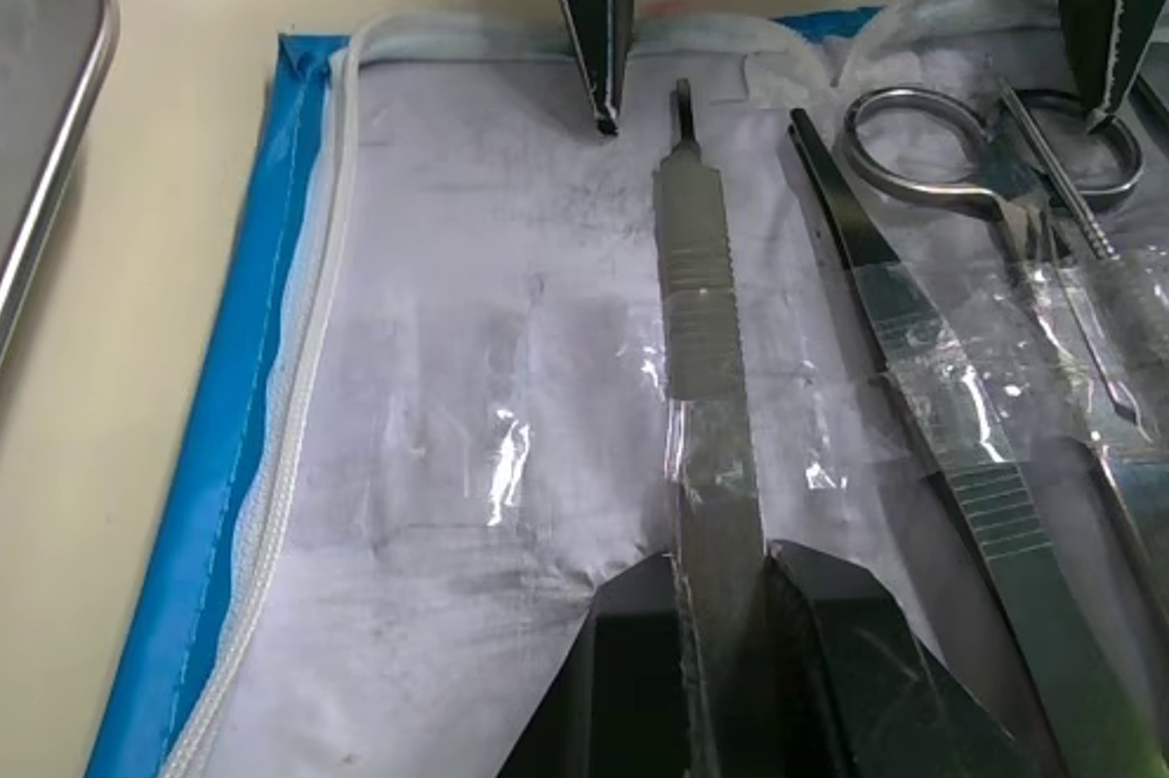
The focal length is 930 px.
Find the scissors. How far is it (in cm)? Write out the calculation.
Position in the image: (1014, 192)
Edges: (874, 90), (1104, 209)
Size in pixels = √((1104 − 874)² + (209 − 90)²) = 259 px
Actual size ≈ 3.9 cm
Depth = focal length × actual size ÷ size in pixels = 930 × 3.9 ÷ 259 = 14.0 cm
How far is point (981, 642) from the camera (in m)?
0.10
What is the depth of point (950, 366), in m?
0.11
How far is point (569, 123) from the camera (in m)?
0.14
